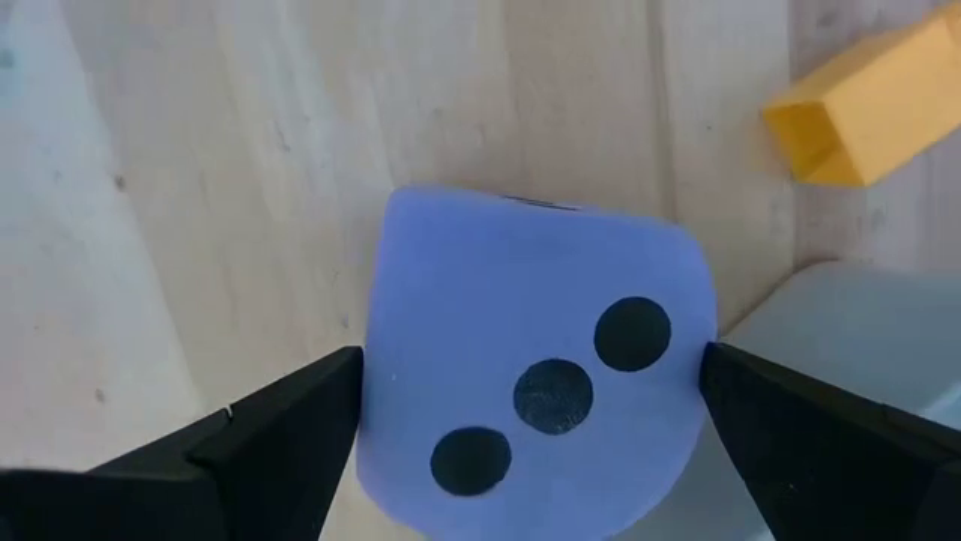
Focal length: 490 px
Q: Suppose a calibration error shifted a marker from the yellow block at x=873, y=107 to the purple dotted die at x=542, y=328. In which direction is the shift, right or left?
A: left
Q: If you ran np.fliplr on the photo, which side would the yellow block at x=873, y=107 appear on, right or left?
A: left
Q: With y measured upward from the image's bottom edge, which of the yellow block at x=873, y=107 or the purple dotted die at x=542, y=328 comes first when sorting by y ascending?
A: the purple dotted die
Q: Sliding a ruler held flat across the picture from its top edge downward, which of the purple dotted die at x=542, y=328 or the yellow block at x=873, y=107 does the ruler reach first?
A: the yellow block
